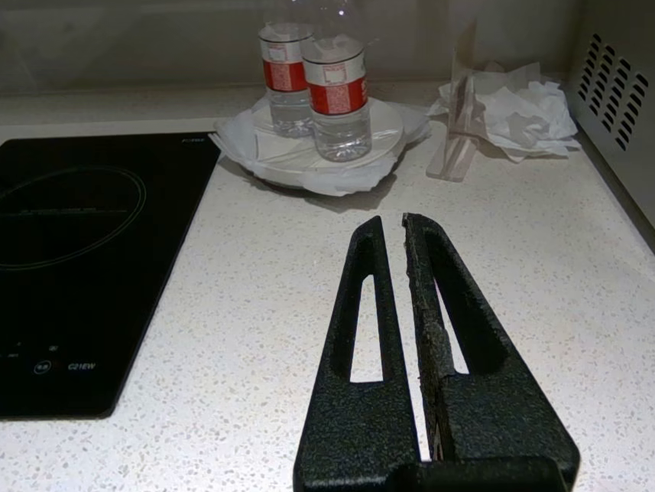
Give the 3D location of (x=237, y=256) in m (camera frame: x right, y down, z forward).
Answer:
(-0.090, 0.011, 0.501)

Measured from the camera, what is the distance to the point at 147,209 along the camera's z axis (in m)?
0.569

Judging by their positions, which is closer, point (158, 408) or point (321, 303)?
point (158, 408)

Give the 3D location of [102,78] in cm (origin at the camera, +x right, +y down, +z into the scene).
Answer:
(-32.5, -24.3, 73.3)

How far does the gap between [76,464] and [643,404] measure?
1.327 feet

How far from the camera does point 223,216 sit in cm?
55.4

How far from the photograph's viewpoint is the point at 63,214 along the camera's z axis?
571 millimetres

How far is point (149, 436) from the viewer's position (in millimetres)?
361

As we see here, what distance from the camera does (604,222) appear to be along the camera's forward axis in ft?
1.631

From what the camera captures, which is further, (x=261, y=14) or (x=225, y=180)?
(x=261, y=14)

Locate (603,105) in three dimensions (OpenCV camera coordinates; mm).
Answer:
(314, -160, 537)

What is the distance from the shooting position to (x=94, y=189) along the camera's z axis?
0.606m

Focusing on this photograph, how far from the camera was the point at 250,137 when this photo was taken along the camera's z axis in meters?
0.598

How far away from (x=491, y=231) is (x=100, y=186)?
45.9cm

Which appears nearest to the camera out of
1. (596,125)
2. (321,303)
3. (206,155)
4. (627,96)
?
(321,303)

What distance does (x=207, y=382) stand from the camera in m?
0.391

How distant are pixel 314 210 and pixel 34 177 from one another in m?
0.365

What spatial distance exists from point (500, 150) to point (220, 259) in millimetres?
372

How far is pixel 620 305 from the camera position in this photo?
41.3 cm

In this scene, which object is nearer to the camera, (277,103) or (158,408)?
(158,408)

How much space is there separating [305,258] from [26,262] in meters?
0.280

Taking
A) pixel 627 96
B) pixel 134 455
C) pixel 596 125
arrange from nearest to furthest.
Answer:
pixel 134 455, pixel 627 96, pixel 596 125

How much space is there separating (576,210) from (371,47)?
35.8cm
